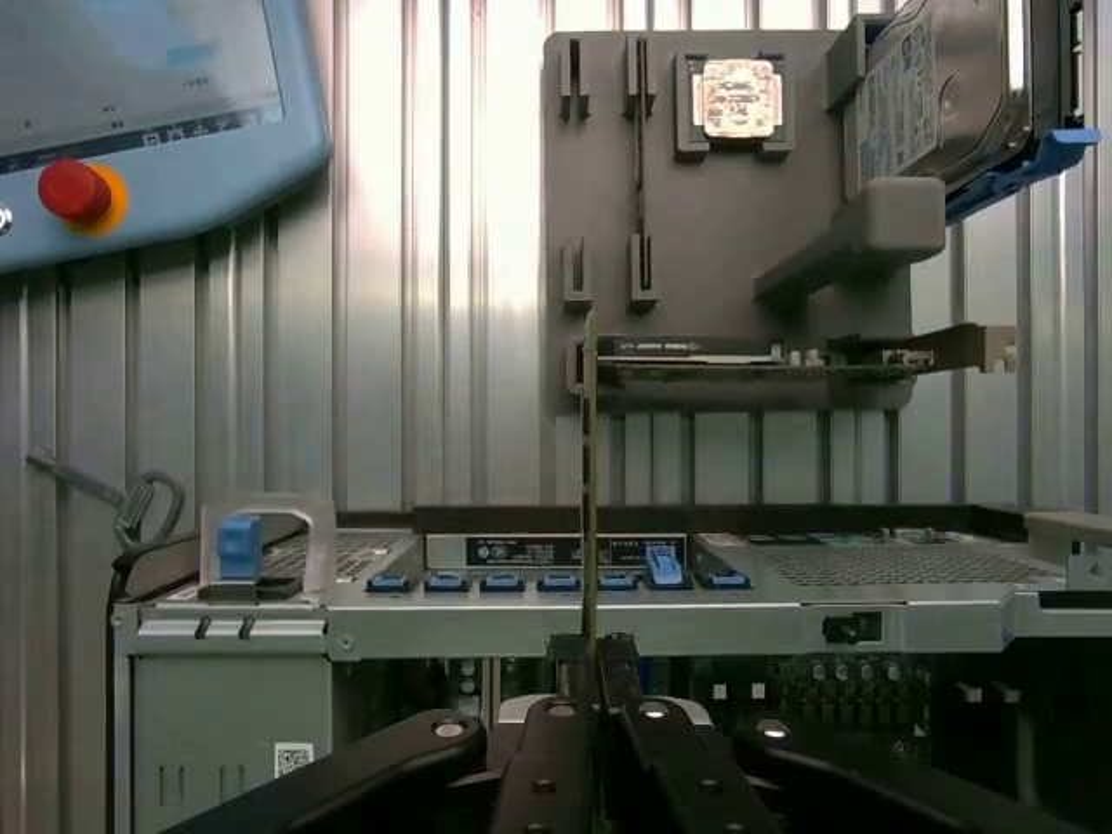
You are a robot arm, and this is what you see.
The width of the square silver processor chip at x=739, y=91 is 0.047 meters.
